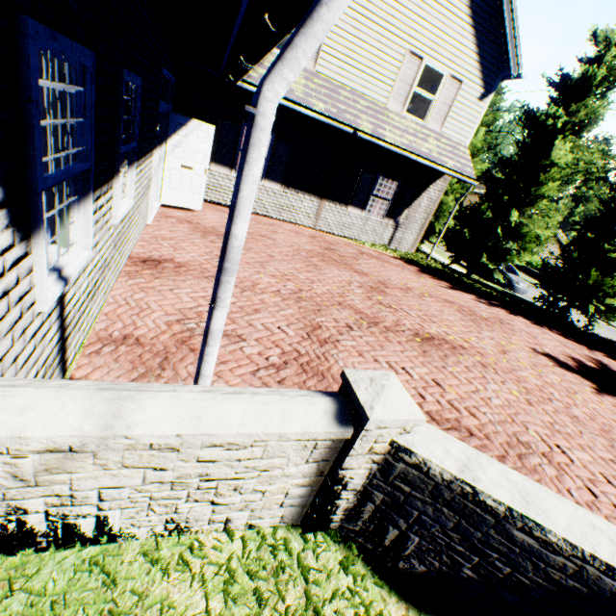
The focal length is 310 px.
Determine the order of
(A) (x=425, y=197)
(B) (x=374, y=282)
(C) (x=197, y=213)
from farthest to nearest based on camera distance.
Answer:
1. (A) (x=425, y=197)
2. (C) (x=197, y=213)
3. (B) (x=374, y=282)

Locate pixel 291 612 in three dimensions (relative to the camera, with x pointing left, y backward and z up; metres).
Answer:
(0.11, -2.09, -2.07)

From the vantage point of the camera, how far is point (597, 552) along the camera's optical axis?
179 cm

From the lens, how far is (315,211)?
11406 millimetres

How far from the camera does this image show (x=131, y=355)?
3340 millimetres

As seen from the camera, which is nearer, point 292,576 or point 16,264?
point 16,264

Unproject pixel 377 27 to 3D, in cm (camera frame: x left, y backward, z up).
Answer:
(-205, -905, 824)

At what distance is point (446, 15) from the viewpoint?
9352 millimetres

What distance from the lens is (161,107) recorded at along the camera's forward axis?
6.00 meters

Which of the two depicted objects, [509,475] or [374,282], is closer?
[509,475]

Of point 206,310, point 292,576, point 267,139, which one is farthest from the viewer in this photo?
point 206,310

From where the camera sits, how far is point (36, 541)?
1.79 metres

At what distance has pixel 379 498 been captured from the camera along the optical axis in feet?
7.57

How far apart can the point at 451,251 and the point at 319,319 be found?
17.5m

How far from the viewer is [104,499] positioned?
1.76m

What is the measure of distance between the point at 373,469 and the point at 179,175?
27.8 ft

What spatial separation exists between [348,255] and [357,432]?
824cm

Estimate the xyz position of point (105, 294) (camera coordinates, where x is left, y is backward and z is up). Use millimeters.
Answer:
(2558, -3889, 176)

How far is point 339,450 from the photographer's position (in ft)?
7.04

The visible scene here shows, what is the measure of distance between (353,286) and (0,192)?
6348 mm

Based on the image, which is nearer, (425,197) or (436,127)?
(436,127)

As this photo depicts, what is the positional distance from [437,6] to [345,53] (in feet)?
10.1

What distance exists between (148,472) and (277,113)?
1039cm
